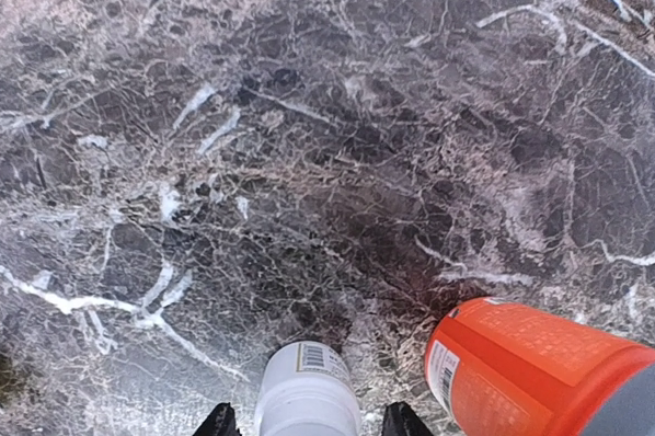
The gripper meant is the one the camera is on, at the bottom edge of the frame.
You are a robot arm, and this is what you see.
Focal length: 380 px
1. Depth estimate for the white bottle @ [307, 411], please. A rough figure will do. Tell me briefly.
The white bottle @ [307, 411] is at a depth of 9 centimetres.
